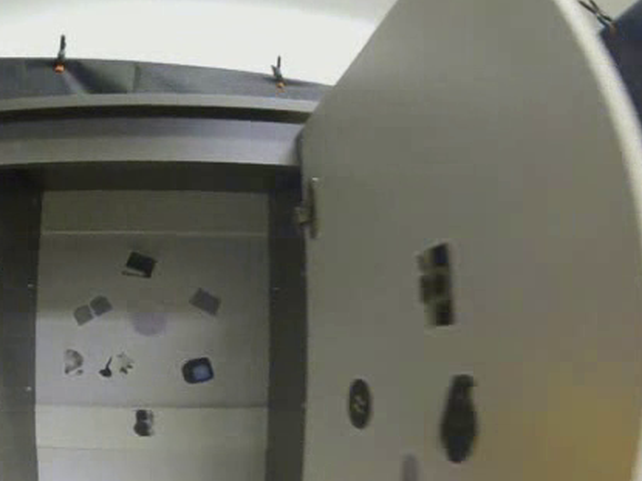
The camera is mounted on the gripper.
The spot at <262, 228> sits 82.4 cm from the camera.
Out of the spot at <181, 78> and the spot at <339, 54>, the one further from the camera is the spot at <339, 54>.
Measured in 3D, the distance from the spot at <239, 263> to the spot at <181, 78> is 49.5 cm.
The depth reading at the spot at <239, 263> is 79.6 cm.
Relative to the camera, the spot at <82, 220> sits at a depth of 74.1 cm.
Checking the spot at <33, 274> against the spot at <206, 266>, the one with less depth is the spot at <33, 274>.
